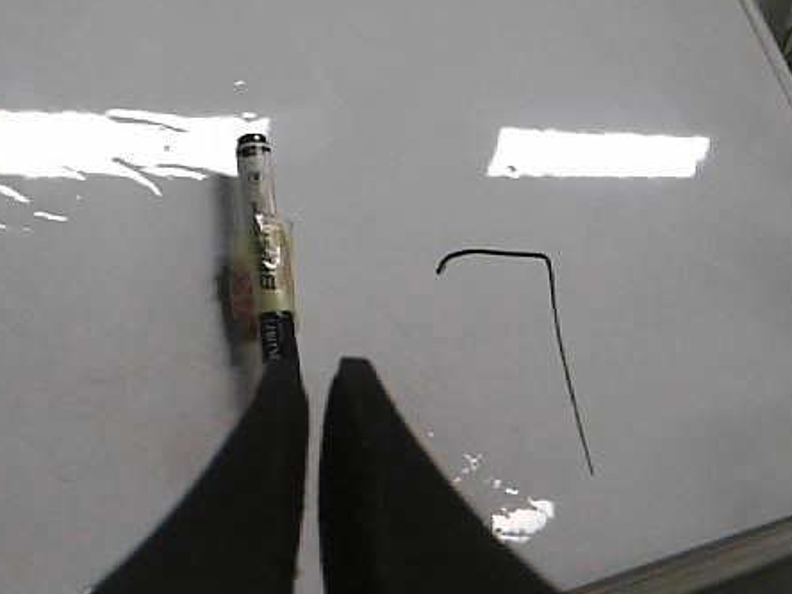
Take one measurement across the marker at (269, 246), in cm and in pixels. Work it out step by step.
Actual size: about 1.7 cm
Edge pixels: (246, 251), (289, 243)
Size in the image = sqrt((289 - 246)^2 + (251 - 243)^2) = 44 px
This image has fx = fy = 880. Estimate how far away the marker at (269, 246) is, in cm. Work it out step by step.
Distance = focal length * actual size / size in the image = 880 * 1.7 / 44 = 34.0 cm
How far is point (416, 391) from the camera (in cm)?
39.4
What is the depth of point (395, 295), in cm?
41.1
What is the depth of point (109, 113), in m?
0.377
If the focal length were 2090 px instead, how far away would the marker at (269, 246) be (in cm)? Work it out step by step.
Distance = focal length * actual size / size in the image = 2090 * 1.7 / 44 = 80.8 cm
